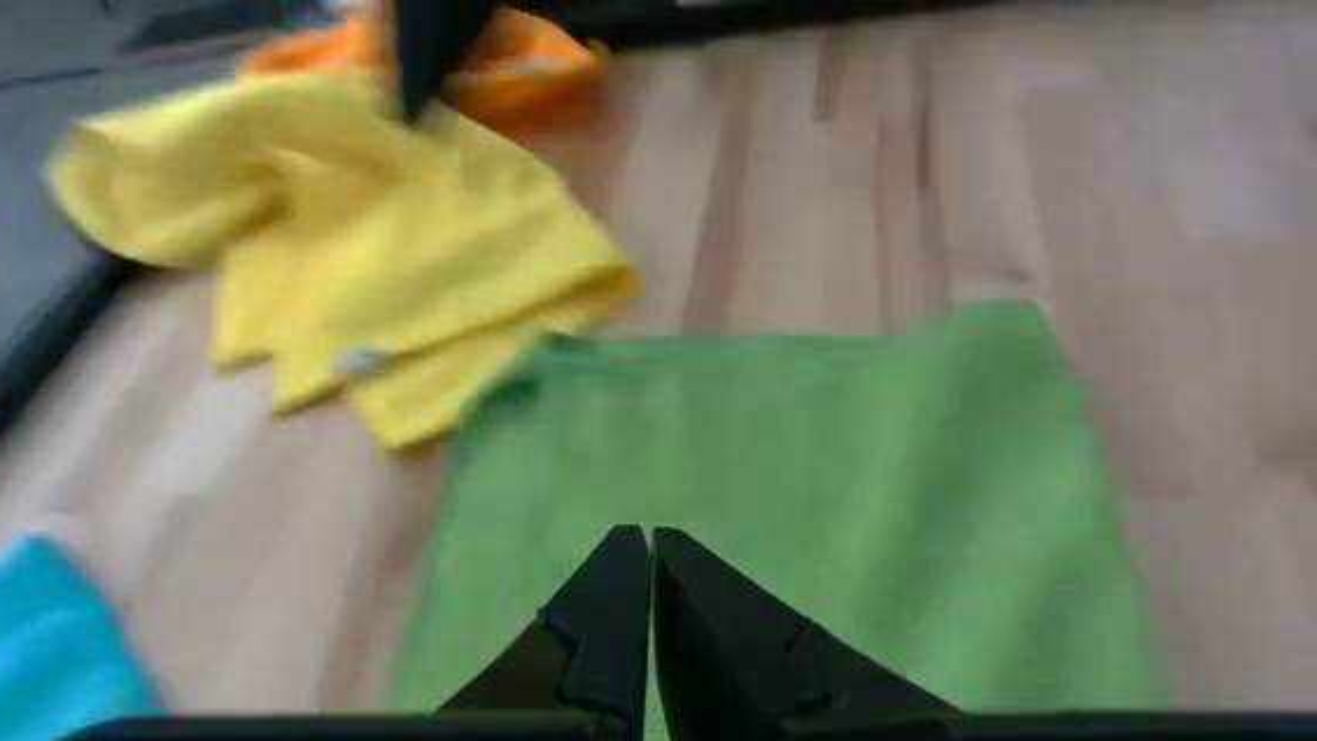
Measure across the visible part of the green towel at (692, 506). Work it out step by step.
Physical size ≈ 20.8 cm
Edge pixels: (446, 506), (1115, 506)
Size in the image = 1115 − 446 = 669 px
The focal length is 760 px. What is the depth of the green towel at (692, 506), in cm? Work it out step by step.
Distance = focal length × physical size / size in the image = 760 × 20.8 / 669 = 23.6 cm
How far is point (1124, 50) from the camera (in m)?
0.336
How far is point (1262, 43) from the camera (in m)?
0.316
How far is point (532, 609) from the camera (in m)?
0.238
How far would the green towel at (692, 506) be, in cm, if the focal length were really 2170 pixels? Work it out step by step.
Distance = focal length × physical size / size in the image = 2170 × 20.8 / 669 = 67.5 cm
